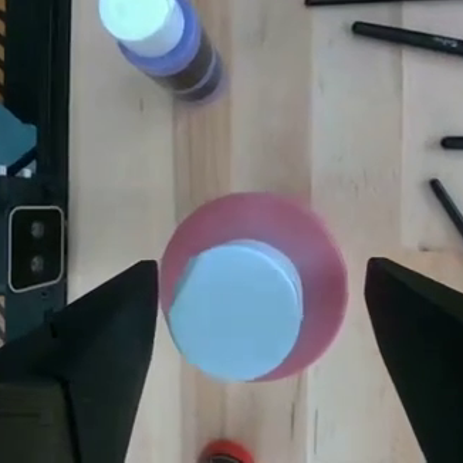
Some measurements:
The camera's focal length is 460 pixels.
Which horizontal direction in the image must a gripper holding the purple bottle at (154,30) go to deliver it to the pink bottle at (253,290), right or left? Right.
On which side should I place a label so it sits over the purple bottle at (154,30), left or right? Left.
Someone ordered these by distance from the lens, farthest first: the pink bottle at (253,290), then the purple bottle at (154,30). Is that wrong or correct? Wrong.
